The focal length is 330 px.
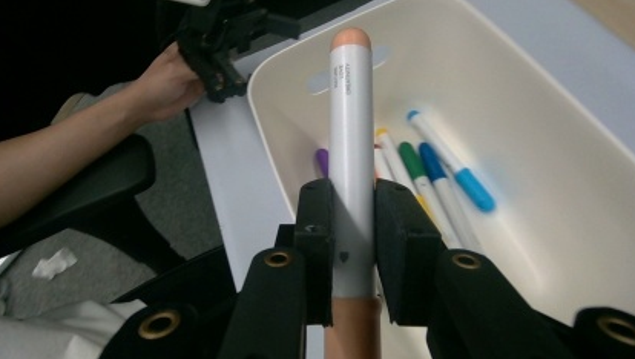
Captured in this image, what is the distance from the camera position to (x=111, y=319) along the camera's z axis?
409 millimetres

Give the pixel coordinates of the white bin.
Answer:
(548,121)

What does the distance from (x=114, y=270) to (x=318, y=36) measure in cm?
119.6

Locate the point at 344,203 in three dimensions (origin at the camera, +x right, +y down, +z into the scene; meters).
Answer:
(0.007, 0.007, 0.093)

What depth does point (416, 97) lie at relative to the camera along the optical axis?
0.356 metres

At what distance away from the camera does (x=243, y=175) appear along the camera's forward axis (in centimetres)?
39.5

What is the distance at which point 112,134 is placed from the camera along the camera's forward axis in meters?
0.386

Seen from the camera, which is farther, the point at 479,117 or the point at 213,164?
the point at 213,164

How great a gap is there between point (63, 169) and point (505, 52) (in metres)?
0.450

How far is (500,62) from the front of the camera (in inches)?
9.76

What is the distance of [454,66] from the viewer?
0.978 ft

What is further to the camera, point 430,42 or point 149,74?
point 149,74

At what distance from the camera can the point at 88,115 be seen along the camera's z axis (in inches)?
14.71

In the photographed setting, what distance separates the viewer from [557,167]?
24.0 centimetres

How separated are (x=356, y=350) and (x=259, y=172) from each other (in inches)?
12.78

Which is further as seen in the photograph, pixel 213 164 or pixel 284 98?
pixel 213 164

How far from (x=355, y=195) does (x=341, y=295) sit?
0.088ft

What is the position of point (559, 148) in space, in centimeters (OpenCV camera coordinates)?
(16.9, -2.2, 23.1)
